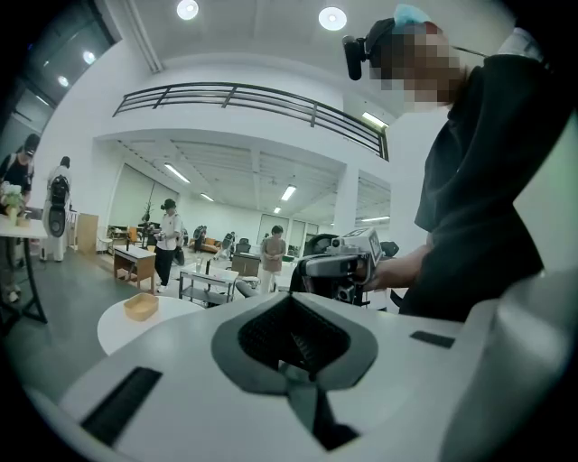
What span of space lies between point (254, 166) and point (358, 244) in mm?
2906

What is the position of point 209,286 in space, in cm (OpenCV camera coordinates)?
(-110.4, 80.2, 165.7)

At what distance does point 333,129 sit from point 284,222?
3698mm

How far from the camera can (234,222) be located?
16.939 ft

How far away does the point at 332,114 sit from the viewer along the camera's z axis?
217.6 centimetres

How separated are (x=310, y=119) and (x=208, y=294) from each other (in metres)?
3.26

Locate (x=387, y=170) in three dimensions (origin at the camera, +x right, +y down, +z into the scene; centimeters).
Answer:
(182.9, -108.9, 208.2)

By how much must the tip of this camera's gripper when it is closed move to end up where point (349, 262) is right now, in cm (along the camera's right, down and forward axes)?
(9.5, 0.3, 10.5)

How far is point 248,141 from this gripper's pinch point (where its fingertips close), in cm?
218.5

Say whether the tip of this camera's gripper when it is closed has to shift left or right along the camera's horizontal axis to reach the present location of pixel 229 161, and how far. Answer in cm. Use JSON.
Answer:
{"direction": "left", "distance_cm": 137.0}

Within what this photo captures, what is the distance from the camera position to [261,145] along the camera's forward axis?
1827 mm

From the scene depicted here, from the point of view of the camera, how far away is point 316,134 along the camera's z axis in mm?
1827

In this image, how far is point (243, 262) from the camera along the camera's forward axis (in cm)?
379.7

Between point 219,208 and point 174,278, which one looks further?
point 219,208

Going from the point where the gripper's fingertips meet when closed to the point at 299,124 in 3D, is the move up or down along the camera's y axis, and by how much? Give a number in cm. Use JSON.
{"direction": "up", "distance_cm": 166.3}

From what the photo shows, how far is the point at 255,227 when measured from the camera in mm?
5206

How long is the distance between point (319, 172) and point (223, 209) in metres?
4.03

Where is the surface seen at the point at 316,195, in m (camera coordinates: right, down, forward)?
(0.841, -1.018, 4.013)

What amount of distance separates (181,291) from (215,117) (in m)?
2.50

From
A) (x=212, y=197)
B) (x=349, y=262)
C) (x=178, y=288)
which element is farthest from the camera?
(x=212, y=197)

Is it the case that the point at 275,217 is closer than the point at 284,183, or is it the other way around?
the point at 284,183

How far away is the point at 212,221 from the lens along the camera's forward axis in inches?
196.11

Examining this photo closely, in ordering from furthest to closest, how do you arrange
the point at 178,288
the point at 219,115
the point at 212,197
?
the point at 212,197
the point at 178,288
the point at 219,115

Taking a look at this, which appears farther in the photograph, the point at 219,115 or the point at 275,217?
the point at 275,217

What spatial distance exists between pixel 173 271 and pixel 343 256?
420.7 cm

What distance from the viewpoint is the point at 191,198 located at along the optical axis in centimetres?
478.4

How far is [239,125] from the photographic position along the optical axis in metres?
1.61
